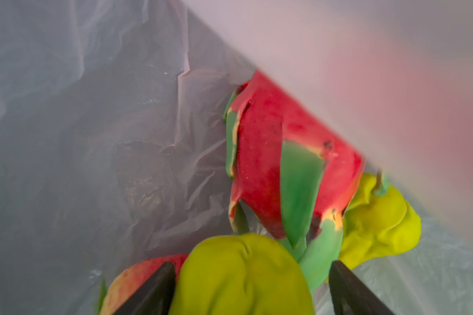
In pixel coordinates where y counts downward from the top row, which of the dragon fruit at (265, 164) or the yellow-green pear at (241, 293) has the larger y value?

the yellow-green pear

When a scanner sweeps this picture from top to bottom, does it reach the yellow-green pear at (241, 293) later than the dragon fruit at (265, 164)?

yes

